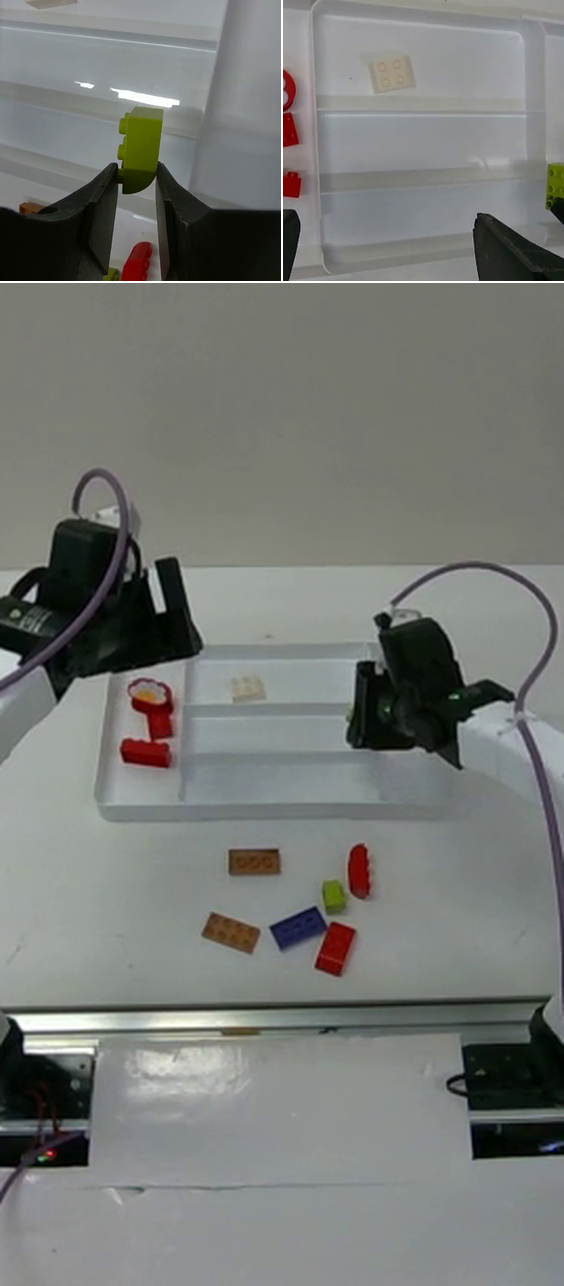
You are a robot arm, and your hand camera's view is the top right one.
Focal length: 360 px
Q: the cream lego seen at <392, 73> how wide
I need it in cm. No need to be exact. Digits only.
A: 5
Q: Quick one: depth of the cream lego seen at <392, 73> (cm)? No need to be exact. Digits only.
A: 39
